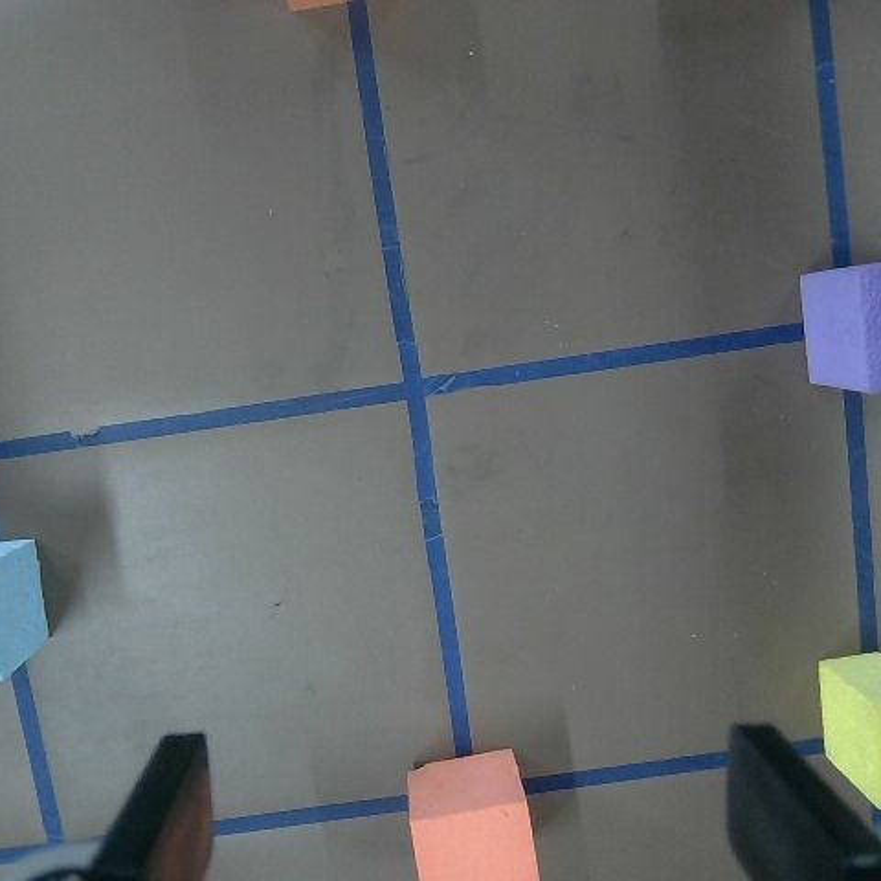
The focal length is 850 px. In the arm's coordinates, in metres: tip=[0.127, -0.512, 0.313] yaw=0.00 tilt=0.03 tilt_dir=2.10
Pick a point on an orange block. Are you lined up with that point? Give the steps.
Orange block: pixel (467, 802)
Where the gripper would land: (432, 505)
Gap right in the picture ≈ 0.014 m
Gap up in the picture ≈ -0.151 m
Picture right, in the arm's axes = (cos(yaw), sin(yaw)) = (cos(0.00), sin(0.00)) = (1.000, 0.000)
Picture up, in the arm's axes = (-sin(yaw), cos(yaw)) = (0.000, 1.000)
Move = gap right · picture right + gap up · picture up = 0.014 · (1.000, 0.000) + (-0.151) · (0.000, 1.000) = (0.014, -0.151) m
Target = tip + move = (0.127, -0.512) + (0.014, -0.151) = (0.141, -0.663) m
Length of the move = √(0.014² + (-0.151)²) = 0.152 m
Lined up (within 0.02 m)? 0.152 ≥ 0.02, so no
